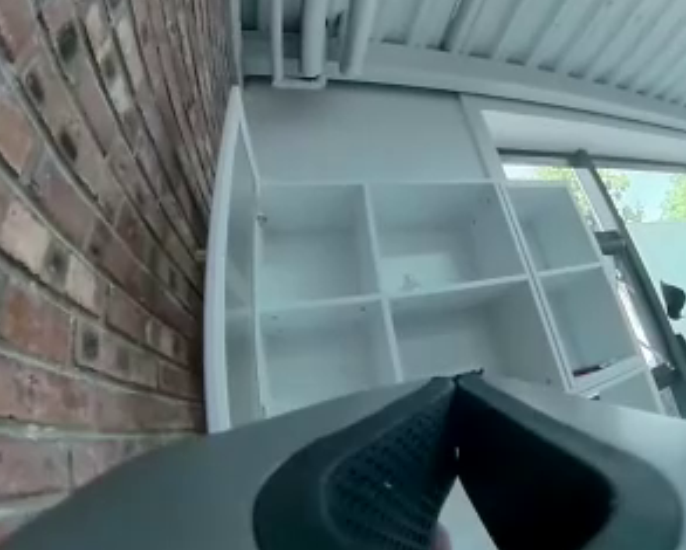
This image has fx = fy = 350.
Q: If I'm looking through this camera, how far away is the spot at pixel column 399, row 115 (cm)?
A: Its depth is about 148.9 centimetres.
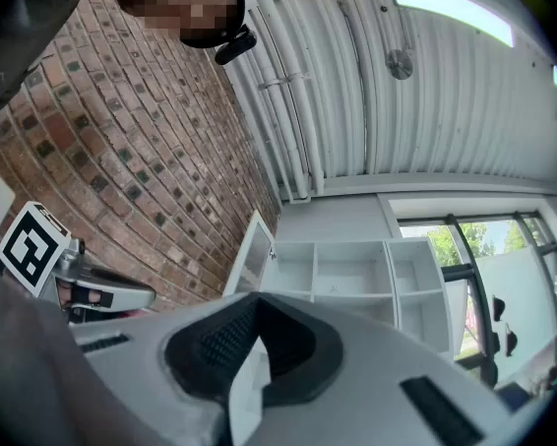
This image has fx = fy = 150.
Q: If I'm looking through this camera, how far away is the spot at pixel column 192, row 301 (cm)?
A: Its depth is about 49.1 centimetres.
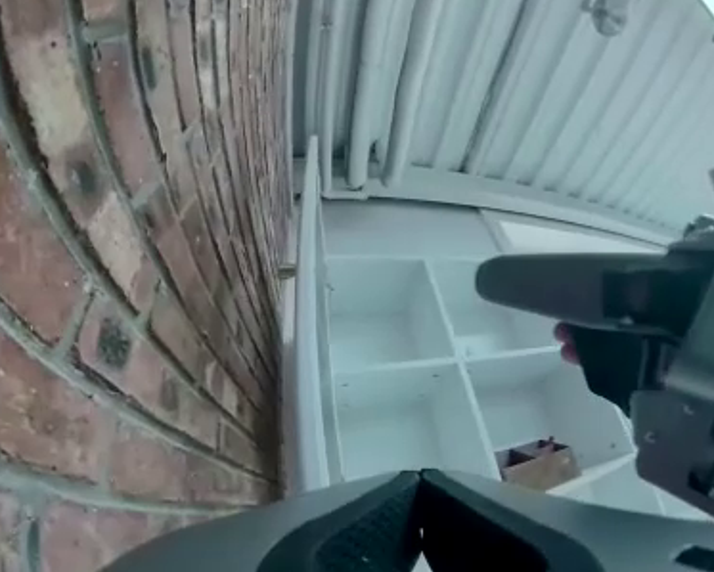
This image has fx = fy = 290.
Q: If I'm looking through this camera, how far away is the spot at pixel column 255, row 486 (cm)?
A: Its depth is about 41.8 centimetres.
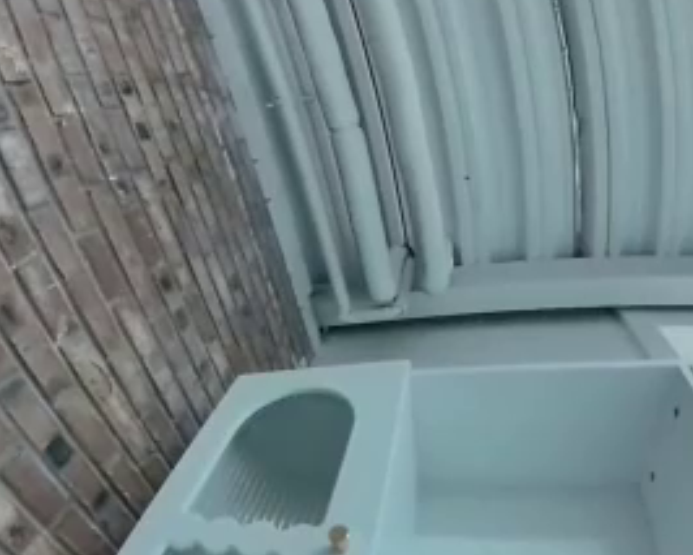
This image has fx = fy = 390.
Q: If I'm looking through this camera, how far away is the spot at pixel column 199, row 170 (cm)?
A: Its depth is about 87.7 centimetres.
